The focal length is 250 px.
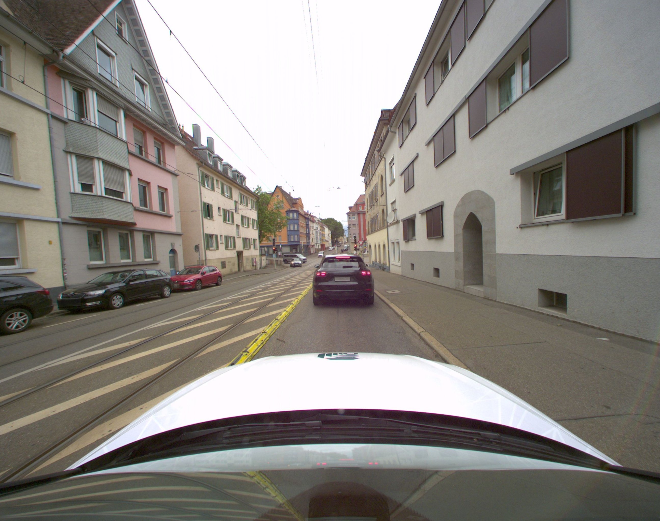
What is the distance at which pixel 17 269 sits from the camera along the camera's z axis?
374 inches

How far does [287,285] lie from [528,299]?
11641mm

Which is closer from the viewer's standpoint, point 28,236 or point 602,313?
point 602,313

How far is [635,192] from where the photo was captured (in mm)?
3525

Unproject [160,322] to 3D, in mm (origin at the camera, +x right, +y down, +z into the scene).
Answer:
(-4513, 1638, 6405)

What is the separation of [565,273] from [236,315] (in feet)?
24.9

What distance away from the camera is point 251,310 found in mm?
7579

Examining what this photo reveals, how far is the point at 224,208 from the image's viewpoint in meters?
27.0

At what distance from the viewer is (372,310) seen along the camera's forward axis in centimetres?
714

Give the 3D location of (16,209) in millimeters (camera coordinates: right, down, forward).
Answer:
(-12083, -1862, 9368)

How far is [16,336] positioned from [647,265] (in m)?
12.2

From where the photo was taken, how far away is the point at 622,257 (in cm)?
370

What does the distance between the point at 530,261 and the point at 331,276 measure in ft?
16.0

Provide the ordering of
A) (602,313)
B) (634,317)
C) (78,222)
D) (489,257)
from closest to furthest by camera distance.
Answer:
1. (634,317)
2. (602,313)
3. (489,257)
4. (78,222)

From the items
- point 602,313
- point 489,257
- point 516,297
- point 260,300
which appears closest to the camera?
point 602,313

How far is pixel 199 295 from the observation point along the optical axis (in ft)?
39.2

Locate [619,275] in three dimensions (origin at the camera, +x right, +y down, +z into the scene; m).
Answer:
(4.34, 0.25, 3.76)

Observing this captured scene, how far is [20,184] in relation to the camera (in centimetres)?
946

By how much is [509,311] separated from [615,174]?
3060 mm

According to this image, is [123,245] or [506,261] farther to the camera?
[123,245]

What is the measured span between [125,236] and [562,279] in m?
19.7

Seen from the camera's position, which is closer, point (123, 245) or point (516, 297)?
point (516, 297)

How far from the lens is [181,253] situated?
19.4 meters
